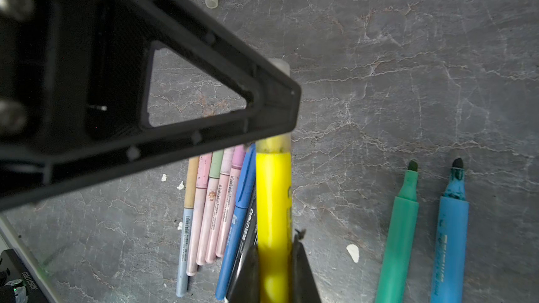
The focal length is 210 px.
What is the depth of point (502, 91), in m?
0.149
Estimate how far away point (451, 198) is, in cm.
13.9
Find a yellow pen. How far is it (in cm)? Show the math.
Pixel: (273, 148)
Edges: (257, 233), (291, 233)
Apparent size = 291 − 257 = 34 px
Real size ≈ 1.4 cm
Depth = focal length × real size ÷ apparent size = 210 × 1.4 ÷ 34 = 8.6 cm
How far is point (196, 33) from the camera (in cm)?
6.0
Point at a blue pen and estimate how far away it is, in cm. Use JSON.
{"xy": [452, 229], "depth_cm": 13.5}
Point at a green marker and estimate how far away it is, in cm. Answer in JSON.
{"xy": [399, 241], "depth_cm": 14.5}
